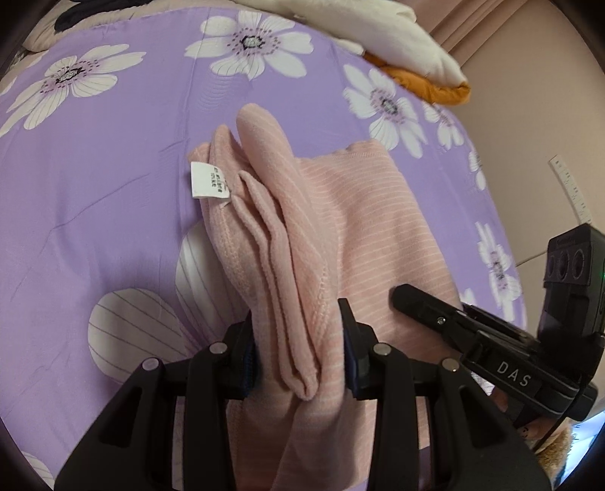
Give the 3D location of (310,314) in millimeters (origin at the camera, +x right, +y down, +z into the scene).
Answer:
(3, 26, 88)

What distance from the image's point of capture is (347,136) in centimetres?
30.1

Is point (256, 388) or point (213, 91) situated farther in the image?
point (213, 91)

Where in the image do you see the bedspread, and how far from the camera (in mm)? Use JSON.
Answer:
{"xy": [113, 211], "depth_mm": 120}

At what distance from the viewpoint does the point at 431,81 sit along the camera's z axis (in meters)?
0.46

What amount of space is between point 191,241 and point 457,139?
791 millimetres

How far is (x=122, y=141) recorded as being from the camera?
0.14 metres

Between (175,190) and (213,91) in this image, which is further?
(213,91)

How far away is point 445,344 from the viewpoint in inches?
4.89

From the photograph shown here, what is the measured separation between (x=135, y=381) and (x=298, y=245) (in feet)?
0.28

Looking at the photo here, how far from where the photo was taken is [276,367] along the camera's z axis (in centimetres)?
8.4

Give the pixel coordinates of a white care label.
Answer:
(206, 180)

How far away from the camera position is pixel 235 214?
0.347ft

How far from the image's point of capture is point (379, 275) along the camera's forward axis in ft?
0.49

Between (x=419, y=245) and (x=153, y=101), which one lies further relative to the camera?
(x=153, y=101)

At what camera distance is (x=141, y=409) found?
4.2 centimetres

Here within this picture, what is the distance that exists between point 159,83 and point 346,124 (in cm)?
27.1

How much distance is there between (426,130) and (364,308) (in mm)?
519

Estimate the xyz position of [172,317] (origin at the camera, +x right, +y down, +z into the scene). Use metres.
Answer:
(-0.076, 0.041, 0.115)

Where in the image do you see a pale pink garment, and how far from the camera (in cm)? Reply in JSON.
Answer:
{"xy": [362, 226], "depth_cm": 16.1}
